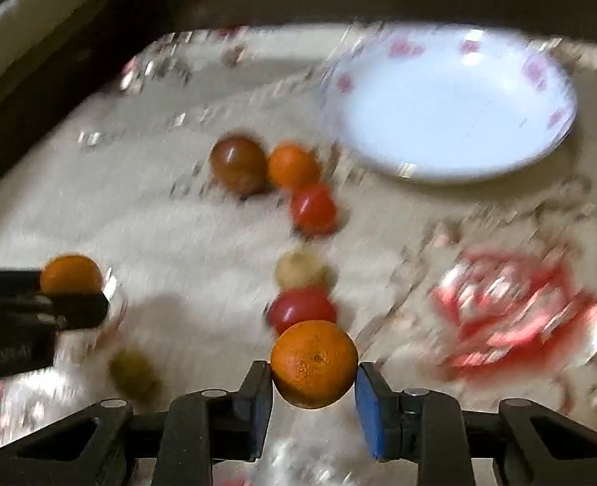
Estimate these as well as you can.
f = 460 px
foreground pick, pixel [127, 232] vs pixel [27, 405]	pixel [27, 405]
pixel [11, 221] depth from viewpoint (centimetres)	33.5
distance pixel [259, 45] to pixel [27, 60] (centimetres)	23.8
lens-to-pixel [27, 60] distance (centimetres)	37.6
